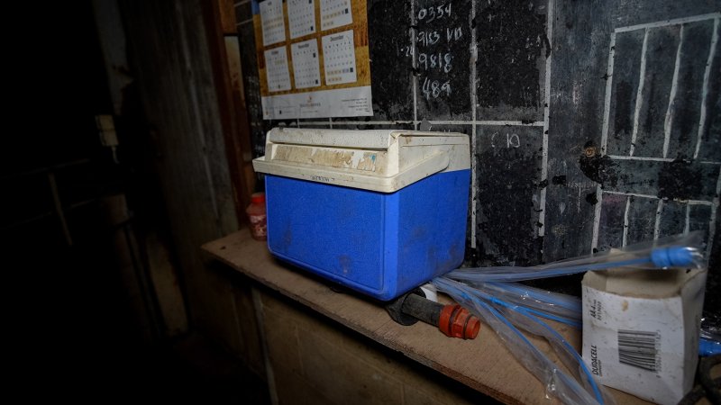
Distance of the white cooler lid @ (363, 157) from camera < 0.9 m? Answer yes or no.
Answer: Yes
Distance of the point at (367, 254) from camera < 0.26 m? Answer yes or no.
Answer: No
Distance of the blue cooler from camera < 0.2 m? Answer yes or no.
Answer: No
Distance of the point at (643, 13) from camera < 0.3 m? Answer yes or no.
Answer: No
